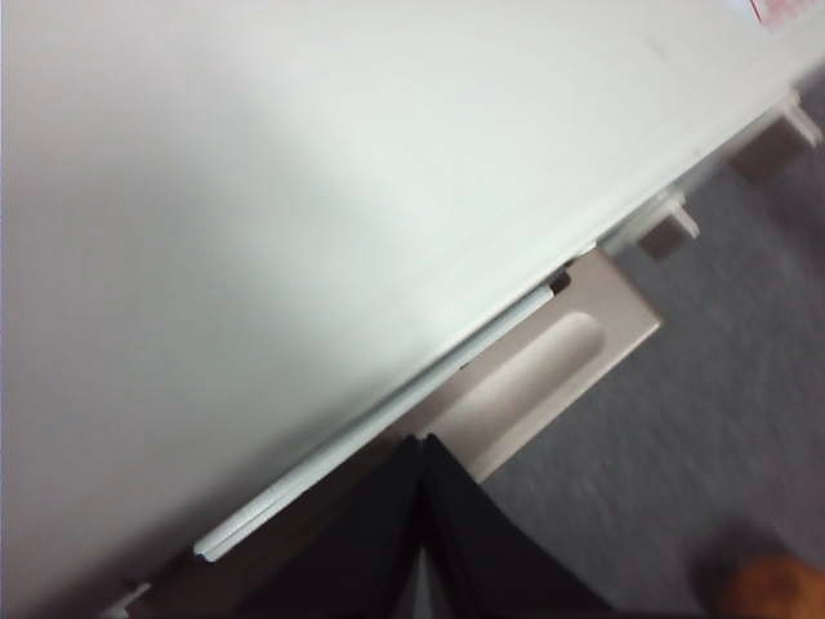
1. Robot, how far forward along the gripper's axis is the oven @ (322, 194) from your fingertips in centimetres?
2cm
2. Give me the side offset to the oven @ (322, 194), measured from the fingertips. In centimetres, please.
Left by 2cm
3. Could you work out the full three-part move from my fingertips to the handle bar @ (542, 374) in centimetres?
Right by 3cm; up by 1cm; forward by 2cm
